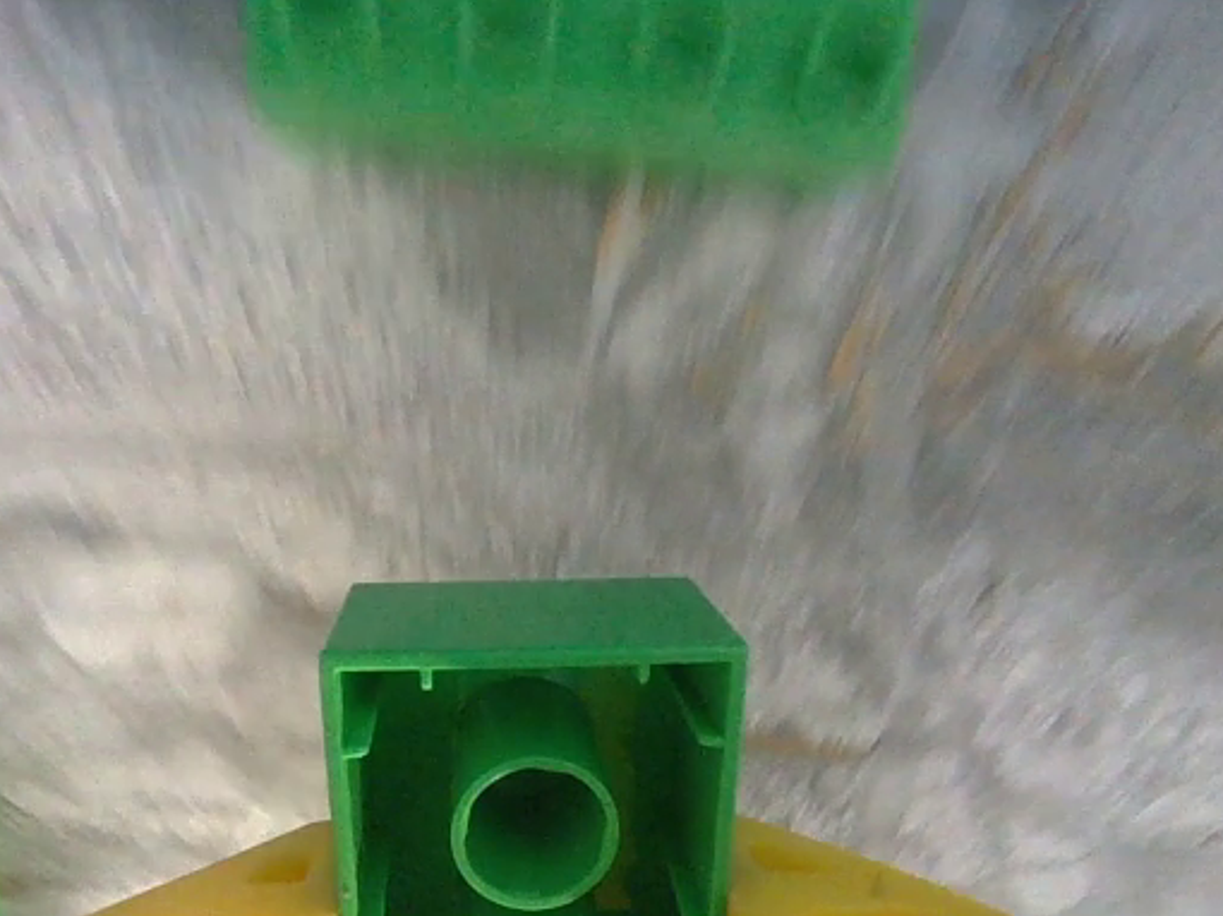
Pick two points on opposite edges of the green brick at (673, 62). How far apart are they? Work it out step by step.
Physical span: about 6.2 cm
Edge pixels: (252, 62), (912, 62)
Span in the image = 912 - 252 = 660 px
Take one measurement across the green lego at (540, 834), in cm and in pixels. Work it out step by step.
Physical span: about 3.0 cm
Edge pixels: (336, 834), (730, 834)
Span in the image = 730 - 336 = 394 px
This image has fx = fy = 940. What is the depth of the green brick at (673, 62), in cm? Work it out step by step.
Distance from the camera = focal length * physical span / span in the image = 940 * 6.2 / 660 = 8.8 cm
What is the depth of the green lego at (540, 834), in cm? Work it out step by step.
Distance from the camera = focal length * physical span / span in the image = 940 * 3.0 / 394 = 7.2 cm
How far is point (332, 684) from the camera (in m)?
0.069
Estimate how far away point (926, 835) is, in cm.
12.6
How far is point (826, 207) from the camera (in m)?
0.111
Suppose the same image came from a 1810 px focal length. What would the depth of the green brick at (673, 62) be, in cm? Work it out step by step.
Distance from the camera = focal length * physical span / span in the image = 1810 * 6.2 / 660 = 17.0 cm
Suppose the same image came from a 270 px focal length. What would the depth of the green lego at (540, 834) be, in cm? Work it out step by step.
Distance from the camera = focal length * physical span / span in the image = 270 * 3.0 / 394 = 2.1 cm
